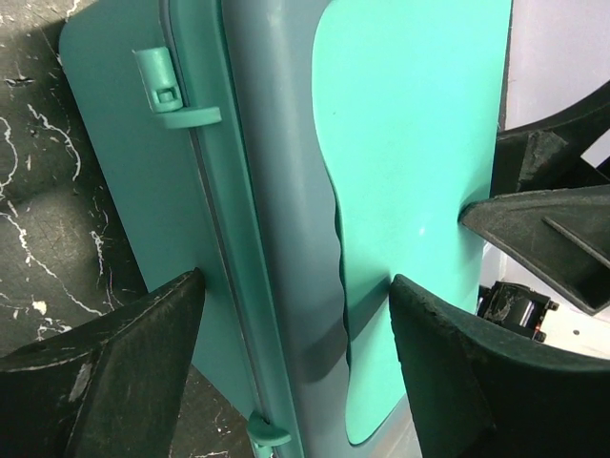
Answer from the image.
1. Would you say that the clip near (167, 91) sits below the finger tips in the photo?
nope
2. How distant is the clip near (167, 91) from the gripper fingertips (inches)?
3.3 in
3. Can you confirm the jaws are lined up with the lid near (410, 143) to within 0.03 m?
nope
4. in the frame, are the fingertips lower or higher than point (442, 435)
higher
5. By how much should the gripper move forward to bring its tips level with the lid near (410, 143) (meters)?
0.024 m
